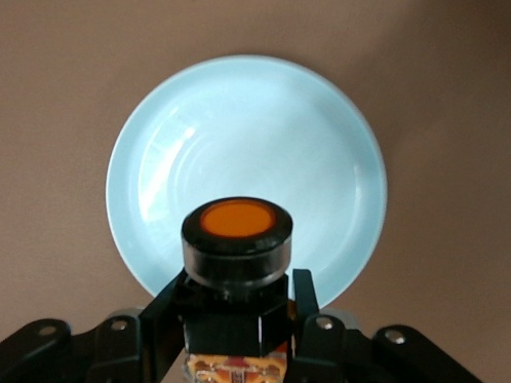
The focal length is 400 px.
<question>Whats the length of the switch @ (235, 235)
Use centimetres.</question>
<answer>approximately 5.3 centimetres</answer>
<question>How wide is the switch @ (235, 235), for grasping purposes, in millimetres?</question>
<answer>approximately 33 millimetres</answer>
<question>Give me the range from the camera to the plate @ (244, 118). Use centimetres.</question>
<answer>approximately 26.6 centimetres</answer>
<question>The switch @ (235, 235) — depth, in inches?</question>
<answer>approximately 4.9 inches</answer>
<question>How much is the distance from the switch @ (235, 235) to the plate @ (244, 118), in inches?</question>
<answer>approximately 5.9 inches</answer>
